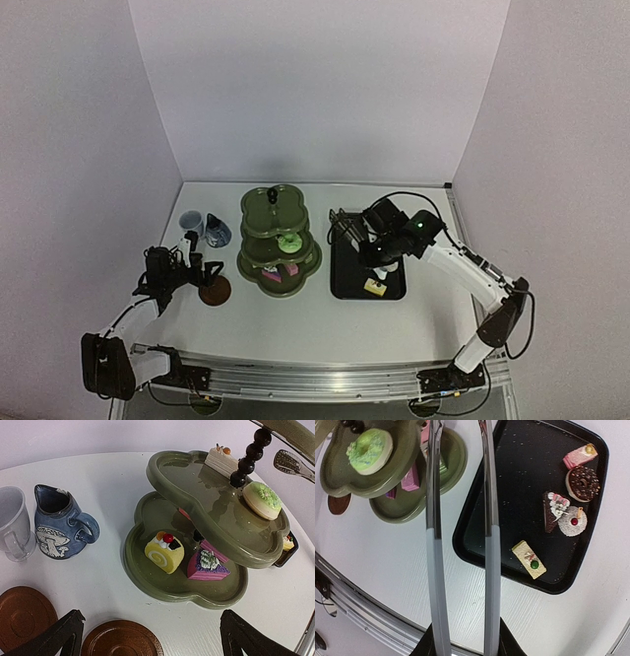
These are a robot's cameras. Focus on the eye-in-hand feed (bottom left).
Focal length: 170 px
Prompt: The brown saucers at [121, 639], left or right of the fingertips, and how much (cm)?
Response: Left by 4.2 cm

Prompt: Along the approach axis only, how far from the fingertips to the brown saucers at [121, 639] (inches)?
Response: 2.0 in

